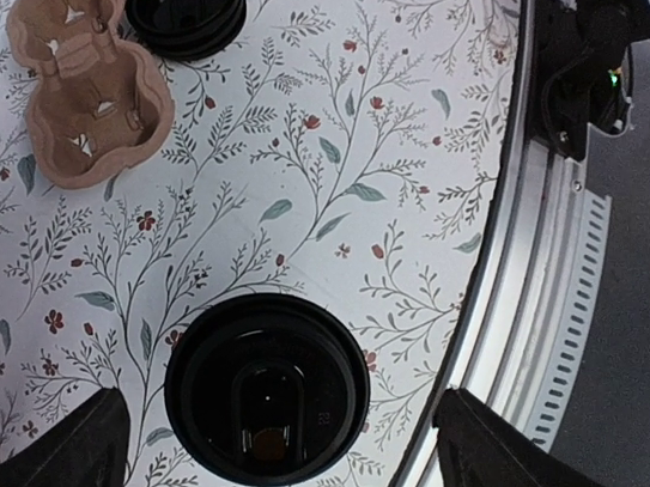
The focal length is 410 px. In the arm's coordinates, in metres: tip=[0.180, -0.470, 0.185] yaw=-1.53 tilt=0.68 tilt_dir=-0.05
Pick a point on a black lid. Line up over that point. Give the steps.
Black lid: at (267, 381)
Going straight down, the gripper lands at: (272, 375)
Gap right in the image ~ -0.002 m
Gap up in the image ~ -0.002 m
Image right, in the arm's axes = (cos(yaw), sin(yaw)) = (cos(-1.53), sin(-1.53)) = (0.041, -0.999)
Image up, in the arm's axes = (-sin(yaw), cos(yaw)) = (0.999, 0.041)
Move = gap right * image right + gap up * image up = -0.002 * (0.041, -0.999) + (-0.002) * (0.999, 0.041) = (-0.002, 0.002) m
New position = tip + move = (0.180, -0.470) + (-0.002, 0.002) = (0.178, -0.468) m
Length of the move = sqrt((-0.002)**2 + 0.002**2) = 0.003 m
Lined up already (within 0.02 m)? 0.003 < 0.02, so yes
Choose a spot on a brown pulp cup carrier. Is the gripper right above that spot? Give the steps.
Brown pulp cup carrier: at (99, 109)
Going straight down, the gripper lands at: (272, 375)
Gap right in the image ~ -0.134 m
Gap up in the image ~ 0.175 m
Image right, in the arm's axes = (cos(yaw), sin(yaw)) = (cos(-1.53), sin(-1.53)) = (0.041, -0.999)
Image up, in the arm's axes = (-sin(yaw), cos(yaw)) = (0.999, 0.041)
Move = gap right * image right + gap up * image up = -0.134 * (0.041, -0.999) + 0.175 * (0.999, 0.041) = (0.169, 0.141) m
New position = tip + move = (0.180, -0.470) + (0.169, 0.141) = (0.349, -0.329) m
Length of the move = sqrt(0.169**2 + 0.141**2) = 0.220 m
Lined up (within 0.02 m)? 0.220 >= 0.02, so no
